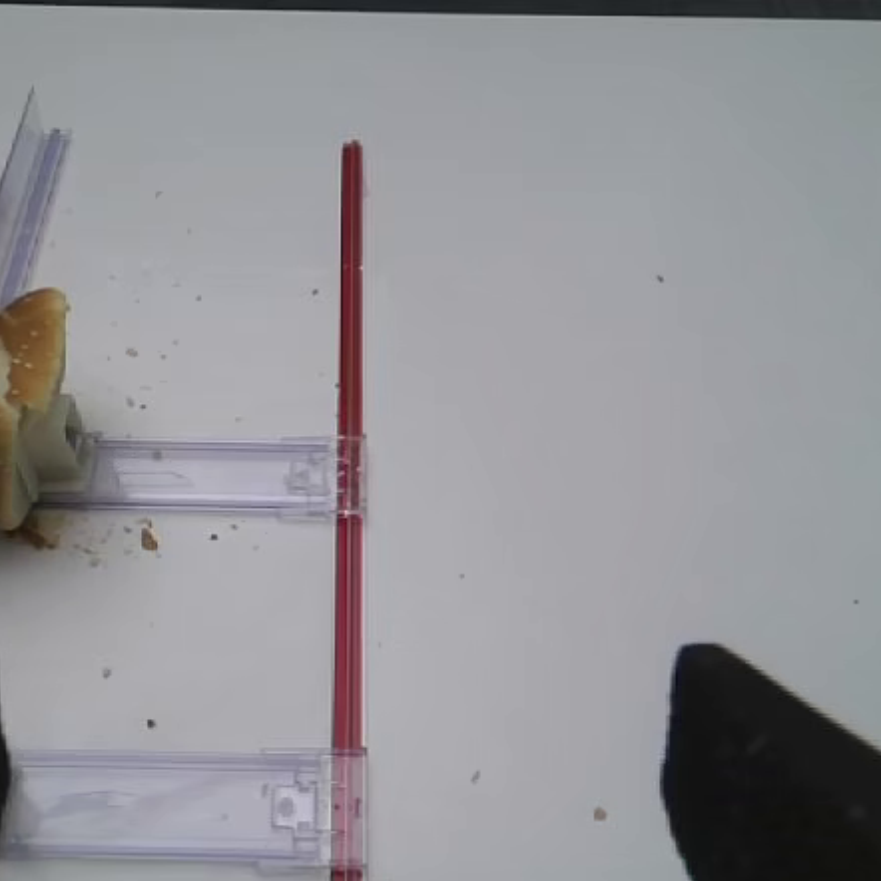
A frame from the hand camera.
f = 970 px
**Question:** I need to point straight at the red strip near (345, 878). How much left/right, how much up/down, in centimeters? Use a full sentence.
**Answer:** Aligning the claw with the red strip near (345, 878) in the gripper's frame takes 0.4 cm to the right and 17.2 cm down.

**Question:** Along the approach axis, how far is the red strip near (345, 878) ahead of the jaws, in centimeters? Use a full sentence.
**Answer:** The axial distance from the jaws to the red strip near (345, 878) is 14.4 cm.

